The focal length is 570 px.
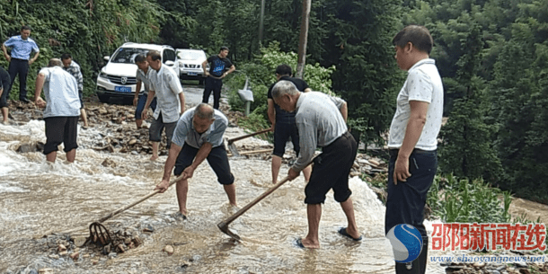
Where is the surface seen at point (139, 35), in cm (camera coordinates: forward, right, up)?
(2177, -516, 390)

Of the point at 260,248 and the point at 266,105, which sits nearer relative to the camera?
the point at 260,248

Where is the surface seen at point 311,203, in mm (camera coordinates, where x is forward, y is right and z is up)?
(5237, 337, -602)

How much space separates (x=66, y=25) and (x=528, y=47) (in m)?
44.2

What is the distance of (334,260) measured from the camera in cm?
535

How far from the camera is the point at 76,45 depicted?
56.4 feet

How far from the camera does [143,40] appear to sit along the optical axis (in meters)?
22.2

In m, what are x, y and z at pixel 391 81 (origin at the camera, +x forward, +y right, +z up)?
(25.59, 5.19, 2.47)

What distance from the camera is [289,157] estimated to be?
1077cm

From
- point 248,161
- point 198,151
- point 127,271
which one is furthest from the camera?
point 248,161

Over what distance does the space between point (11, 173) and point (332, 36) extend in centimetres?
1974

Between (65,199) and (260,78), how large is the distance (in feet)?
36.6

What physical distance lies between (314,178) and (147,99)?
4.88 meters

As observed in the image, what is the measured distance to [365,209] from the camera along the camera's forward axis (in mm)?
7681

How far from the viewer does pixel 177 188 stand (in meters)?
6.30

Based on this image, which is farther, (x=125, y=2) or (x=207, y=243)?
(x=125, y=2)

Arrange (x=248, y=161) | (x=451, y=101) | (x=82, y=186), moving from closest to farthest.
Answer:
(x=82, y=186) < (x=248, y=161) < (x=451, y=101)

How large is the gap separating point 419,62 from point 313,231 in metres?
2.25

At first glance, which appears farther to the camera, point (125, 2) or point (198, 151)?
point (125, 2)

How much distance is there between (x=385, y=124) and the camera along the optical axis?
1000 inches

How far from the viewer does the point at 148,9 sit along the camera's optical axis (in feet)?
72.9

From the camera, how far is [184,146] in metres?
6.15

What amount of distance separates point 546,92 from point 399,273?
37.5 meters
